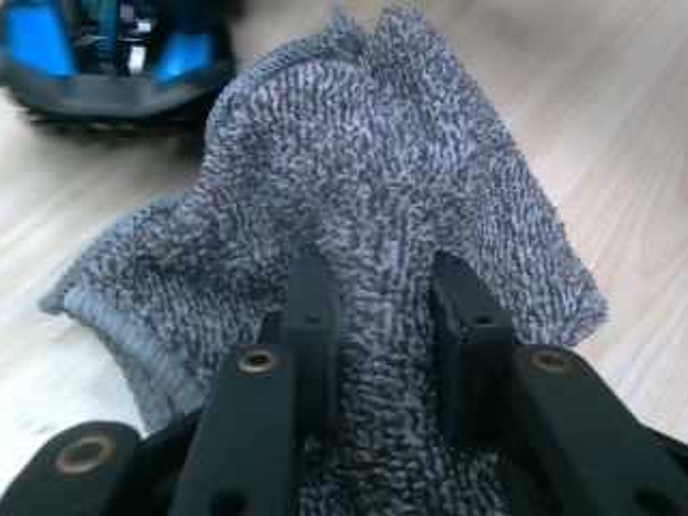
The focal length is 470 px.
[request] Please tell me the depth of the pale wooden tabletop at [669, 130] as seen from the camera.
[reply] 204mm
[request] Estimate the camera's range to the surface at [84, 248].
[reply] 134mm
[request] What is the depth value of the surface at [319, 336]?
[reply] 69mm
